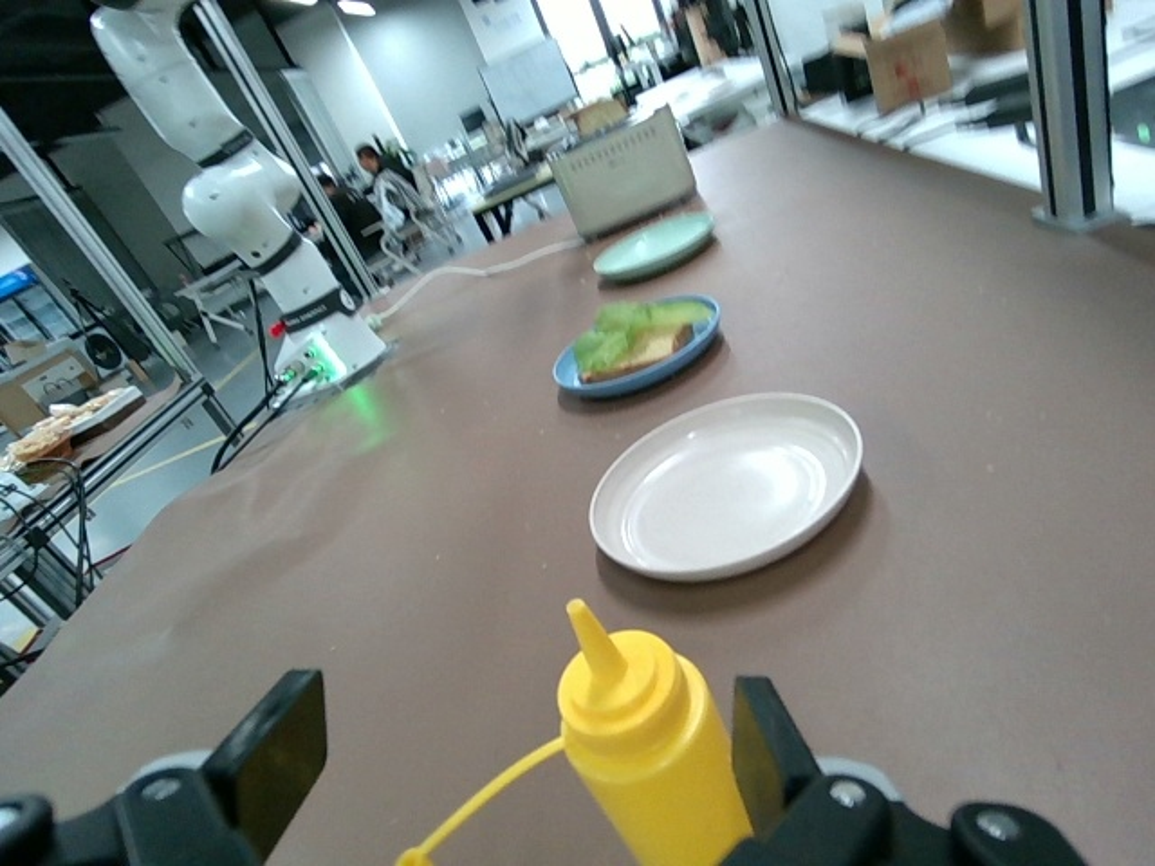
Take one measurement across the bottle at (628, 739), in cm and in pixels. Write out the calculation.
Actual span: about 4.5 cm
Edge pixels: (571, 764), (714, 703)
Span in pixels = sqrt((714 - 571)^2 + (764 - 703)^2) = 155 px
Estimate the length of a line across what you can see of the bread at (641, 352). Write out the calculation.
Actual span: about 13.0 cm
Edge pixels: (583, 382), (691, 328)
Span in pixels = sqrt((691 - 583)^2 + (382 - 328)^2) = 121 px
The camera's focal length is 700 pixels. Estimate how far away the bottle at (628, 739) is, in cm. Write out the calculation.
Distance = focal length * actual span / span in pixels = 700 * 4.5 / 155 = 20.3 cm
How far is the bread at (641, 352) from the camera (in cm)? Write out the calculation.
Distance = focal length * actual span / span in pixels = 700 * 13.0 / 121 = 75.2 cm
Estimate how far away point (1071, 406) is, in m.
0.444
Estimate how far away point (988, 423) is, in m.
0.463
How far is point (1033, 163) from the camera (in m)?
0.825
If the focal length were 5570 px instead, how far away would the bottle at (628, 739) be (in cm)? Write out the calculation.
Distance = focal length * actual span / span in pixels = 5570 * 4.5 / 155 = 161.7 cm
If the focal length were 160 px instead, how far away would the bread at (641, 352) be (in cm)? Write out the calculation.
Distance = focal length * actual span / span in pixels = 160 * 13.0 / 121 = 17.2 cm
